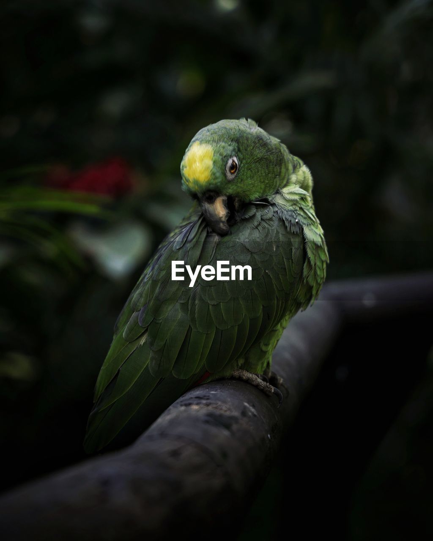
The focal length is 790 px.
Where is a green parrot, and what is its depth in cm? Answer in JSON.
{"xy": [212, 307], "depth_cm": 65.0}
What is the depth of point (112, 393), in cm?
64.7
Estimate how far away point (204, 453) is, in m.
0.450
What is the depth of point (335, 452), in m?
0.926
